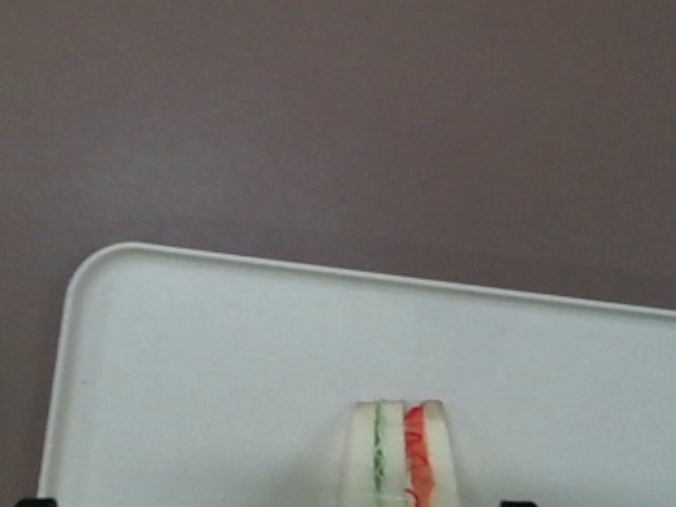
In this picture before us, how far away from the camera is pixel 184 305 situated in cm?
39.4

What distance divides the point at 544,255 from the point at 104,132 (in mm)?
249

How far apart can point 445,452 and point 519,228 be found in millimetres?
128

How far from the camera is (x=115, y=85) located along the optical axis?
1.336 ft

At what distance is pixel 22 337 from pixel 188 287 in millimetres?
92

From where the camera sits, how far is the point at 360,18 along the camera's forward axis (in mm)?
416

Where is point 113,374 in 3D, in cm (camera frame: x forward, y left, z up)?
(39.0, 11.8, -6.4)

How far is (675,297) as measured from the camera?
407mm

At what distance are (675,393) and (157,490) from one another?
28.3 centimetres

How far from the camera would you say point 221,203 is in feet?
1.322

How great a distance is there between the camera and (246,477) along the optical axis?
1.273 ft

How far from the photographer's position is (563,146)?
413 millimetres

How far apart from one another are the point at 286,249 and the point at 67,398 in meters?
0.139

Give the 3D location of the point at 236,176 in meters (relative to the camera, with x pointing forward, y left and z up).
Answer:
(0.405, 0.055, 0.041)

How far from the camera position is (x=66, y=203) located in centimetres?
40.0

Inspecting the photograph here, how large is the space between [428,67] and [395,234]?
9.5cm

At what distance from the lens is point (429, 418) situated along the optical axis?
1.262ft

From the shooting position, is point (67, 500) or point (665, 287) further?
point (665, 287)

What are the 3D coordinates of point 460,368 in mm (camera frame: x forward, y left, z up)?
(398, -66, -62)
